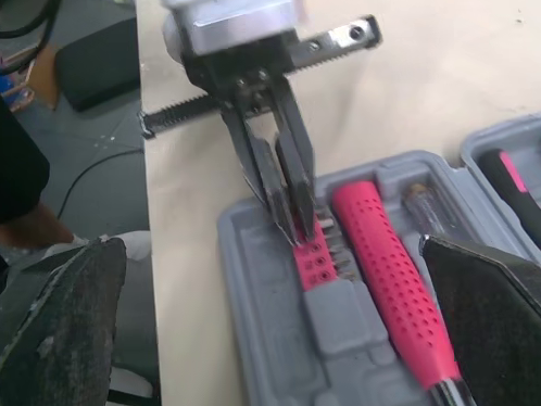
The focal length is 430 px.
What depth would a depth sensor at the camera report for pixel 523,4? A rough figure will do. Reply in plain English.
=> Around 31 cm.
Depth estimate for pixel 535,313, please. A rough figure will do. Reply in plain English.
=> The camera is 7 cm from pixel 535,313.
i need the depth for pixel 273,309
A rough figure will do. Reply in plain English.
=> Somewhere near 20 cm.
Which one's nearer, pixel 535,178 or pixel 516,341? Reply in plain English.
=> Going with pixel 516,341.
How far does pixel 173,174 lie from the point of view of this shot? A rough figure will do. Reply in plain English.
=> About 27 cm from the camera.
what is distance of pixel 346,179 to the camera
A rough figure will do. Reply in plain English.
=> Around 22 cm.
